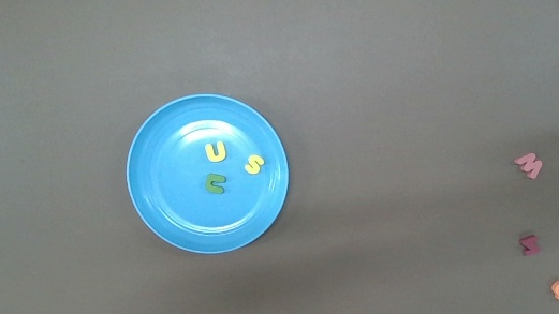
Input: Depth of the blue plate from the viewer?
Output: 0.525 meters.
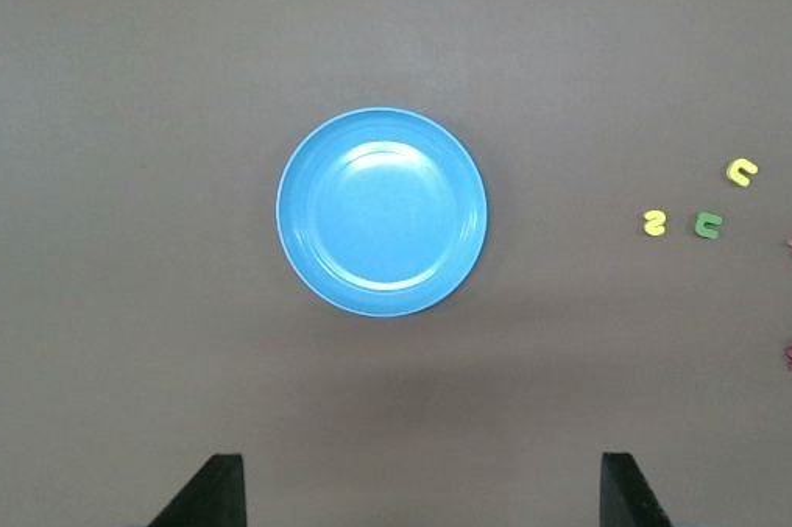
Input: Depth of the blue plate from the viewer?
Output: 0.583 meters.
